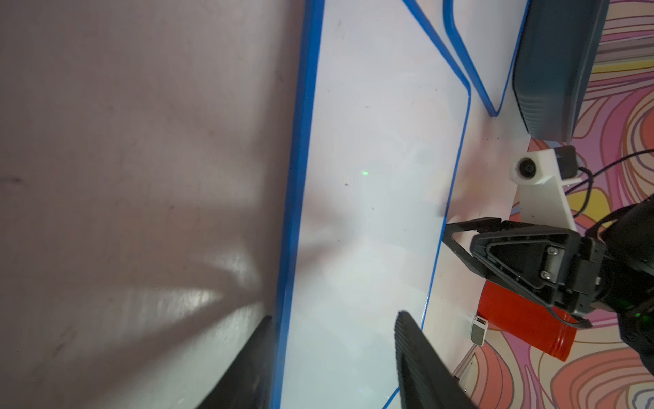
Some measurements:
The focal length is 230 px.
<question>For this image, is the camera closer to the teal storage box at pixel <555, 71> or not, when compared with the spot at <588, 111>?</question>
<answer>yes</answer>
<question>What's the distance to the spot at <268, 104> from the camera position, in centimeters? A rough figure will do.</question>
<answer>9 cm</answer>
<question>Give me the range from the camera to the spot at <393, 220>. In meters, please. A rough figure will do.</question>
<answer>0.16 m</answer>
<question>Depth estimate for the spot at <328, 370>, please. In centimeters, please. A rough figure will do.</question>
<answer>15 cm</answer>
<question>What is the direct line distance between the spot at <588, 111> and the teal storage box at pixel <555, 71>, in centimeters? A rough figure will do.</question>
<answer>42 cm</answer>
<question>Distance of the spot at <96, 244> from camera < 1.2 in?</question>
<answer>no</answer>
